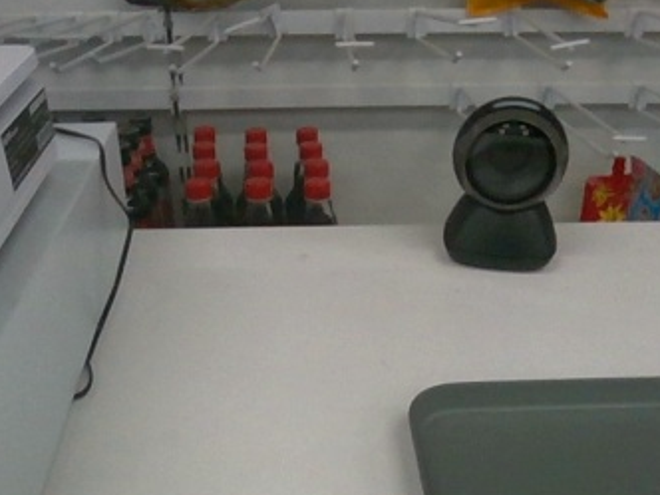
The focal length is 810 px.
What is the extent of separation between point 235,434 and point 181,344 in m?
0.112

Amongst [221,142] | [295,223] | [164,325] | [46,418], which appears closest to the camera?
[46,418]

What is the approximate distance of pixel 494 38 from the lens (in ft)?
3.682

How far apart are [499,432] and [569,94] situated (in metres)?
0.798

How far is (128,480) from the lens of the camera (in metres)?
0.435

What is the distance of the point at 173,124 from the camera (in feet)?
3.745

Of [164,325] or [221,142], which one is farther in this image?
[221,142]

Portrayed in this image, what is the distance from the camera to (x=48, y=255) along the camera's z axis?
45.2cm

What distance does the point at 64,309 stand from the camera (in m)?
0.475

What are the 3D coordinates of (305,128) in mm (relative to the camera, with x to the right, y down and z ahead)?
(-34, -160, 1115)

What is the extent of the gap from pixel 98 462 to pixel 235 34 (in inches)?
29.48

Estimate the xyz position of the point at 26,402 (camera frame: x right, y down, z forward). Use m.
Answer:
(-0.151, 0.077, 0.391)

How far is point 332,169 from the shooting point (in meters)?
1.189

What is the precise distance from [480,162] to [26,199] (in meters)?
0.358

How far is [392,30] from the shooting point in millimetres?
1103

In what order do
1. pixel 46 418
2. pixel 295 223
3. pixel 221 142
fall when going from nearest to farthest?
pixel 46 418 < pixel 295 223 < pixel 221 142

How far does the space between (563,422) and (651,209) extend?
60.7 centimetres

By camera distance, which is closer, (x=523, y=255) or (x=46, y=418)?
(x=46, y=418)

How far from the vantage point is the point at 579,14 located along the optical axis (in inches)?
43.01

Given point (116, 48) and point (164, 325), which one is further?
point (116, 48)

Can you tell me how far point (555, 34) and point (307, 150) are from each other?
376mm

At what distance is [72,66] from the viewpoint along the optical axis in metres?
1.101

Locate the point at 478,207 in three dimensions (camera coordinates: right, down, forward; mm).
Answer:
(122, -32, 672)
